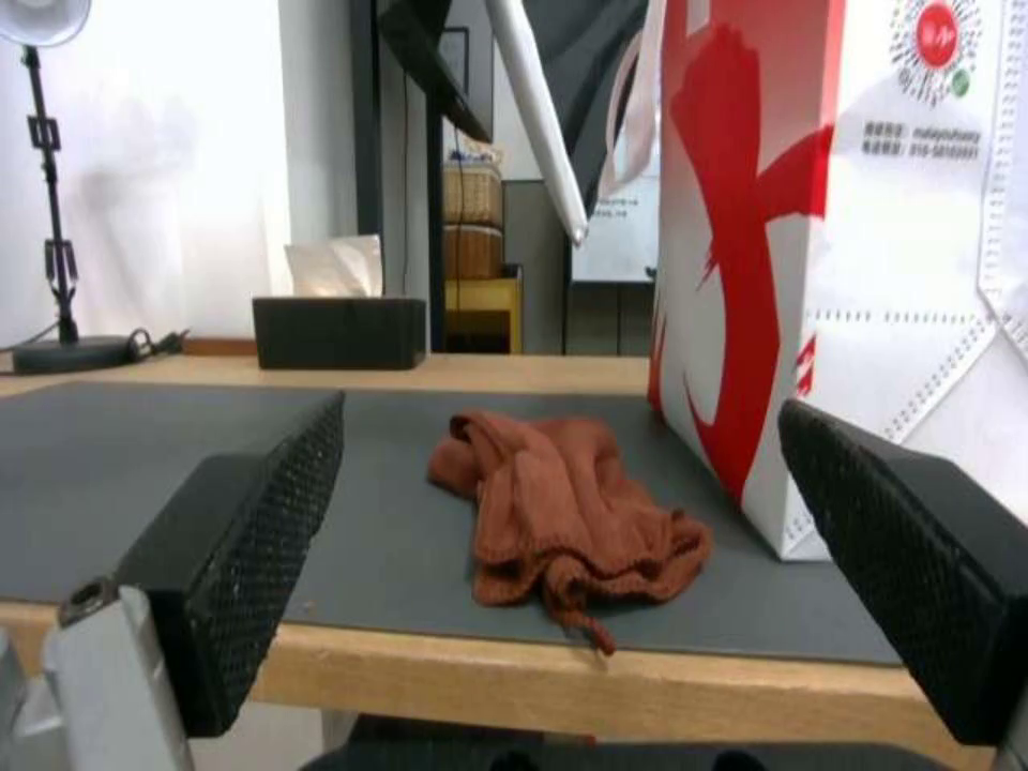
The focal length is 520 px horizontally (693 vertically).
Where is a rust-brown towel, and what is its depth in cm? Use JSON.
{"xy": [565, 523], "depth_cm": 25.5}
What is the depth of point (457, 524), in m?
0.336
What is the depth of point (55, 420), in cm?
53.8
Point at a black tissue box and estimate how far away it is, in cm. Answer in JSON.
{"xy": [305, 333], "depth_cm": 77.8}
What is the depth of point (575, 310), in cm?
268.4
